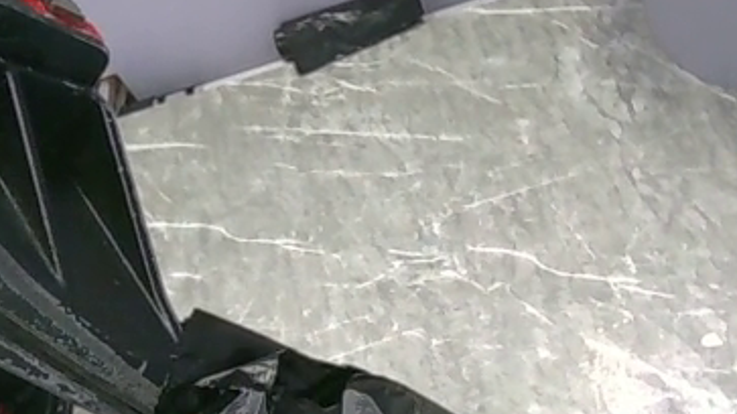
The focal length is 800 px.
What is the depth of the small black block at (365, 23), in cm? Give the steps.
Physical size ~ 12.6 cm
Edges: (279, 52), (422, 5)
Apparent size = sqrt((422 - 279)**2 + (52 - 5)**2) = 151 px
Distance from the camera = focal length * physical size / apparent size = 800 * 12.6 / 151 = 66.8 cm
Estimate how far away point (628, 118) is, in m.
0.54
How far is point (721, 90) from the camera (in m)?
0.53
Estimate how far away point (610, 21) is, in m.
0.59
